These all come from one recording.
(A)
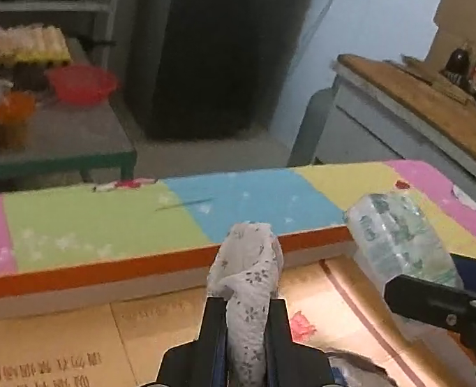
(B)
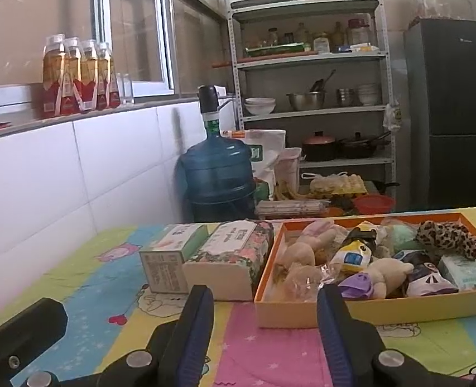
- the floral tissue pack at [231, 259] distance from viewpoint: 40 centimetres
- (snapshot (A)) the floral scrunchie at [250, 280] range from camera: 12 centimetres
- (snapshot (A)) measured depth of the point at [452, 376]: 23 centimetres
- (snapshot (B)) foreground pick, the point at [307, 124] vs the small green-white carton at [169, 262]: the small green-white carton at [169, 262]
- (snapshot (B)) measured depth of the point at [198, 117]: 153 centimetres
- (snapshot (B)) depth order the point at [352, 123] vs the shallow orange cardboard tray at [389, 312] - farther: the point at [352, 123]
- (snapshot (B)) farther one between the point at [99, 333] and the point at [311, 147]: the point at [311, 147]
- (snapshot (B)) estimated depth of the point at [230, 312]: 39 centimetres
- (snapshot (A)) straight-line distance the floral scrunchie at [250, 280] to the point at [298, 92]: 213 centimetres
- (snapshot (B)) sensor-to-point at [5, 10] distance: 55 centimetres
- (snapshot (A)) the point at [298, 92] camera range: 216 centimetres
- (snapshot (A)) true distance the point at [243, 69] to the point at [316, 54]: 36 centimetres
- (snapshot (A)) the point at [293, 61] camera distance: 215 centimetres
